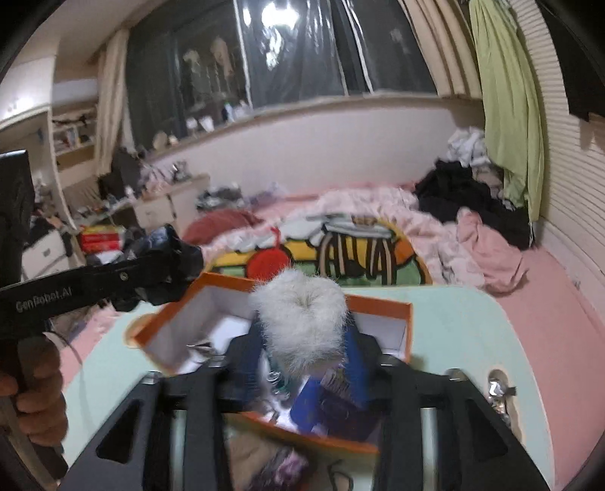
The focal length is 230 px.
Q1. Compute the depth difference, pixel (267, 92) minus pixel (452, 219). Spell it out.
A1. Forty-six centimetres.

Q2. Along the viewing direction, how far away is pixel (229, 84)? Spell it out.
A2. One hundred twenty-five centimetres.

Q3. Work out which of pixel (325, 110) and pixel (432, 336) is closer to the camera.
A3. Pixel (432, 336).

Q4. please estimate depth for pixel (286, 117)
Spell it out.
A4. One hundred twenty-one centimetres.

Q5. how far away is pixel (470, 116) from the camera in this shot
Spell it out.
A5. Ninety centimetres.

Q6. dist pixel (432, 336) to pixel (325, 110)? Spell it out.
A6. One hundred thirty-one centimetres.

